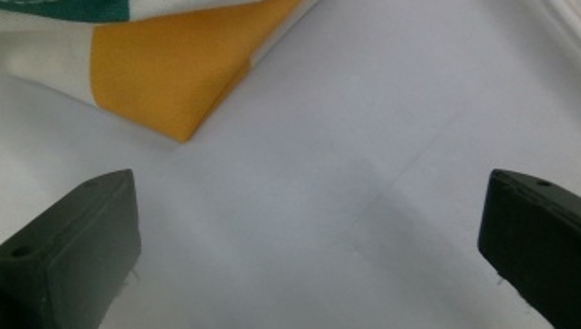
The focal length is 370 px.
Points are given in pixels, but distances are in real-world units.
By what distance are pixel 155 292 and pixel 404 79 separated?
132mm

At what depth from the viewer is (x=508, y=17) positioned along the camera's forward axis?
0.146 meters

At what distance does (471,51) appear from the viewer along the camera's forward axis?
14.7 cm

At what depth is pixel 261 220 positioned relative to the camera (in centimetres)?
14.8

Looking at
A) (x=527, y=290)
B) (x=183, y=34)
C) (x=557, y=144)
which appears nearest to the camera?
(x=527, y=290)

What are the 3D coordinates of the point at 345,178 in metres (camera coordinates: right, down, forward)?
(0.021, 0.005, 0.148)

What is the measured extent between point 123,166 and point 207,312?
6.9cm

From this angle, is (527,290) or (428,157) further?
(428,157)

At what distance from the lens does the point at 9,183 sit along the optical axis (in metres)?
0.150

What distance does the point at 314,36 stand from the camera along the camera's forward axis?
0.148 m

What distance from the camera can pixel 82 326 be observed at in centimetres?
6.5

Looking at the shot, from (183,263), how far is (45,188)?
6.6cm

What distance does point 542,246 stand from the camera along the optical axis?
0.251ft

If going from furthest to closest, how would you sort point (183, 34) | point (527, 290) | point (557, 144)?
point (557, 144) → point (183, 34) → point (527, 290)

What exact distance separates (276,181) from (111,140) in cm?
7.0

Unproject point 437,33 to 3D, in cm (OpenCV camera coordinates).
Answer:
(5.7, -5.1, 14.7)

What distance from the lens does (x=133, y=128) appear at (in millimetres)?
149

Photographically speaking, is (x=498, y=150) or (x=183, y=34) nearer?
(x=183, y=34)

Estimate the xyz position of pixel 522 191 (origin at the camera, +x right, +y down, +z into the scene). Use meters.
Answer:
(0.049, 0.006, 0.081)

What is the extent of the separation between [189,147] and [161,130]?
13mm

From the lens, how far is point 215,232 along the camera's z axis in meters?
0.149

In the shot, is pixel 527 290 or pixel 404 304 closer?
pixel 527 290

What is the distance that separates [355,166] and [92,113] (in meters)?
0.110
